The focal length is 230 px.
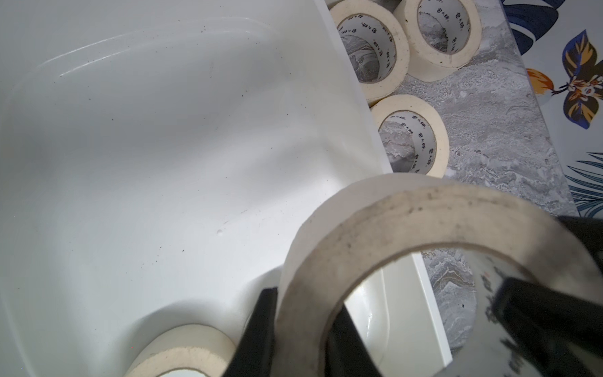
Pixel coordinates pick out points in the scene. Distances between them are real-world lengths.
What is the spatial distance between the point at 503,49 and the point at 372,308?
405 millimetres

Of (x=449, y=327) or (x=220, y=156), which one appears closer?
(x=220, y=156)

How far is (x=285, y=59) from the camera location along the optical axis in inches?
10.51

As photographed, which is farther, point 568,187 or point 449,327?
point 568,187

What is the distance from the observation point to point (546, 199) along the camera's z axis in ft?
1.118

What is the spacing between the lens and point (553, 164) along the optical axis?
34.5 centimetres

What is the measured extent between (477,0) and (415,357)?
1.518 feet

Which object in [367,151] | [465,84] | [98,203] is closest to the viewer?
[367,151]

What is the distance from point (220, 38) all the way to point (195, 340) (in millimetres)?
296

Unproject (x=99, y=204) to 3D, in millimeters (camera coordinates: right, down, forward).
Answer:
(-204, 15, 230)

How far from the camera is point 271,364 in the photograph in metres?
0.070

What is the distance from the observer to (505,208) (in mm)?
64

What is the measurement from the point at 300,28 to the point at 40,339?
1.132 ft

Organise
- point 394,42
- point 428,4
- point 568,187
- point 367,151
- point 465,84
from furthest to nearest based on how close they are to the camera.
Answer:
point 568,187, point 465,84, point 428,4, point 394,42, point 367,151

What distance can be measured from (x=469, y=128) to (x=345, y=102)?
8.79 inches

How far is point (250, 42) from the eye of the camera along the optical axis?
26.0 centimetres

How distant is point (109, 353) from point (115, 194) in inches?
5.69

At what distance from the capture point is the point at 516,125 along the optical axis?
0.334m

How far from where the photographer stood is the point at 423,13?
1.018 feet

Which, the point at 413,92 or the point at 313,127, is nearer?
the point at 313,127

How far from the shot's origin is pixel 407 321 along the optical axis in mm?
236

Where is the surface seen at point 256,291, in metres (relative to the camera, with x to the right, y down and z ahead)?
(-0.050, 0.106, 0.259)

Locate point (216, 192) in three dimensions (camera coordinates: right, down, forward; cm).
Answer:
(-9.4, 0.3, 25.2)
